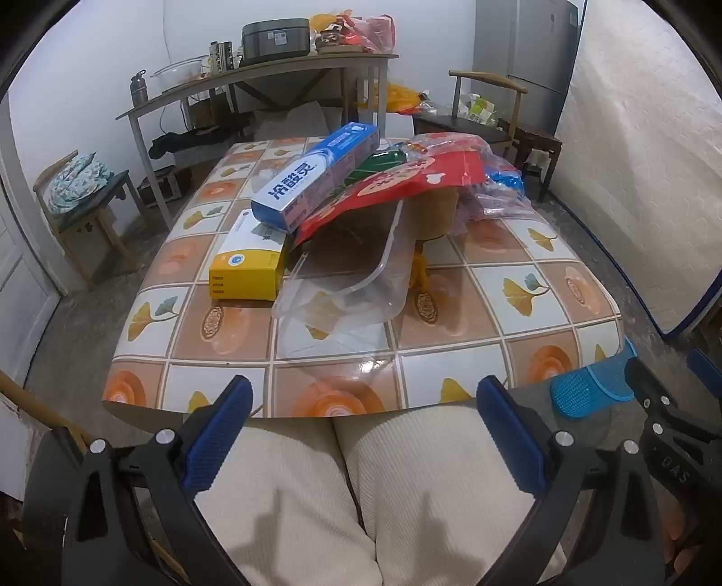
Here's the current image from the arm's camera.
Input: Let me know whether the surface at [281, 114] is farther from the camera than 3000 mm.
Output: no
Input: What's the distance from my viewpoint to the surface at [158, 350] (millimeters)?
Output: 211 mm
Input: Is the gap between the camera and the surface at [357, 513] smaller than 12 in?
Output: yes
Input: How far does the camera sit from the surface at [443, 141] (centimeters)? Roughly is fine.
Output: 27 cm
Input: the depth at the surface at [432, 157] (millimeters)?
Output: 254 mm
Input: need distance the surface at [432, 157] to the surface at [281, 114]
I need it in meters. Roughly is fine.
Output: 1.48 m
